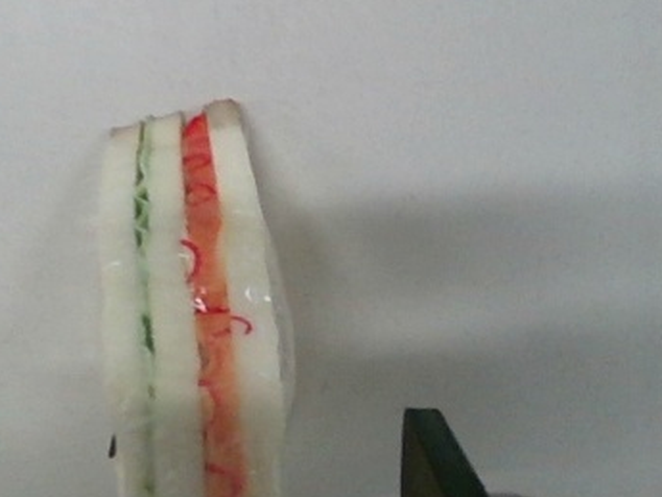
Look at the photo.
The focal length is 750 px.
Point x=586, y=378 from the tray @ x=509, y=152, distance?
=> 3.5 in
Is the tray @ x=509, y=152 in excess of 20 in from the lens? (Y/N)
=> N
Estimate the camera's range to point x=223, y=31.
=> 9.9 in
Tell me if point x=586, y=378 is nearer to the camera than 20 in. (Y/N)
=> Y
Need depth of point x=428, y=189 from the camera.
=> 10.7 in
What's the camera's distance to point x=373, y=449?
=> 11.4 in
